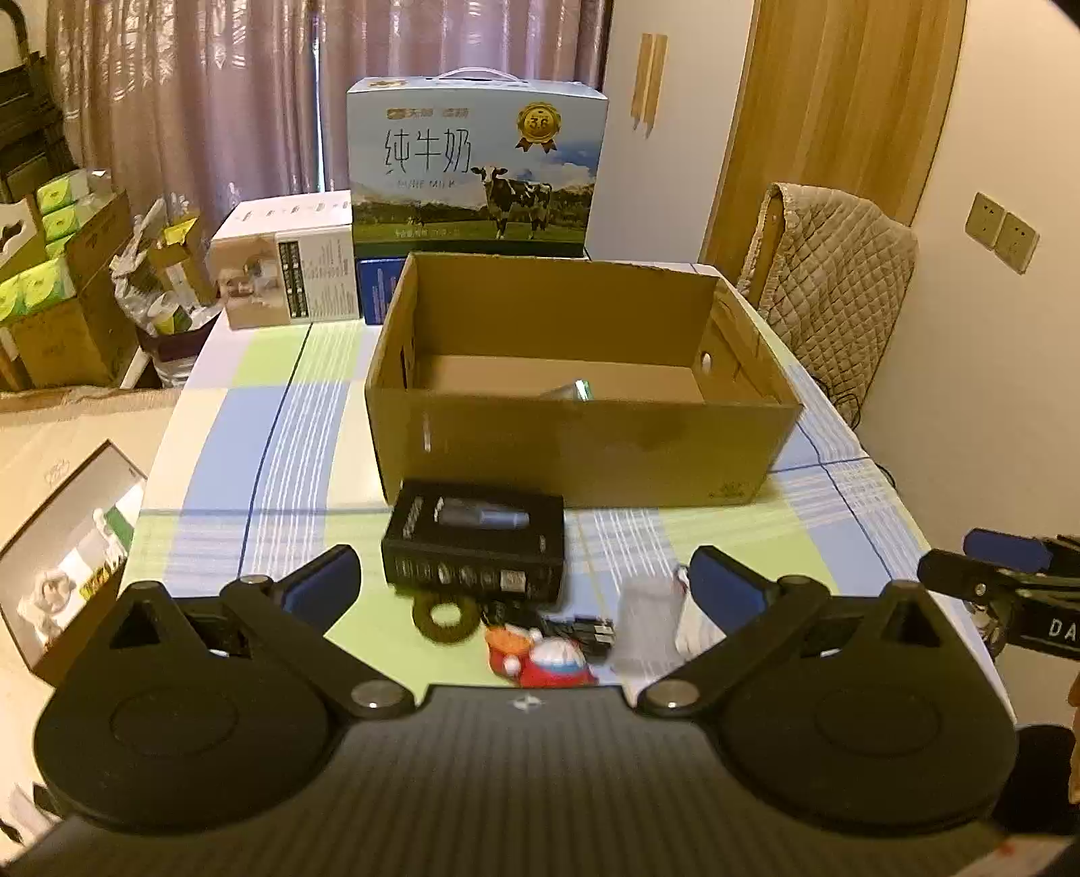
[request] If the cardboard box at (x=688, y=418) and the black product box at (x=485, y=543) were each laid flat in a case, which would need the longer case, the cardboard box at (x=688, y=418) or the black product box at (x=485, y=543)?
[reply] the cardboard box
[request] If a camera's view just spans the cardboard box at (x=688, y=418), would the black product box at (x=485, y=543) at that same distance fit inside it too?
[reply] yes
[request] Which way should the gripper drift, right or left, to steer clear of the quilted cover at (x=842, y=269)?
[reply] left
